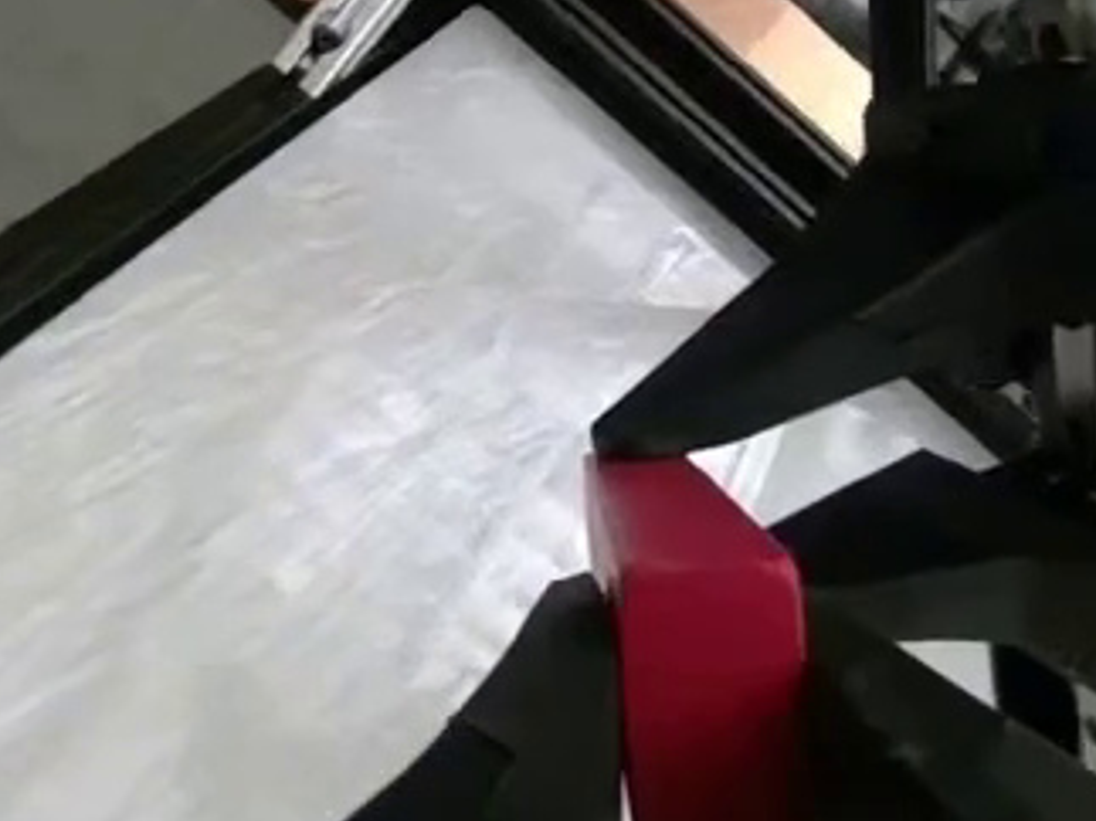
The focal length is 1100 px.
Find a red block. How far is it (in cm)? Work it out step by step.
Location: (693, 564)
Endpoints: (622, 669), (803, 641)
Size in the image = sqrt((803 - 622)^2 + (669 - 641)^2) = 183 px
Real size: about 1.5 cm
Depth = focal length * real size / size in the image = 1100 * 1.5 / 183 = 9.0 cm
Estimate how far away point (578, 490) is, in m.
0.354
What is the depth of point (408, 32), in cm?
42.9
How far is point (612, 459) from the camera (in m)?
0.148
